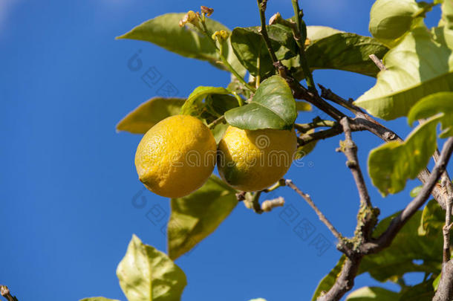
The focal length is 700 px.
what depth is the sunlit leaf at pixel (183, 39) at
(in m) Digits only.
0.691
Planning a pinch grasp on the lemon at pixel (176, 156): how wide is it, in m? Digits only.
0.065
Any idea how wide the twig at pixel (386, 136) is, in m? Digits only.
0.009
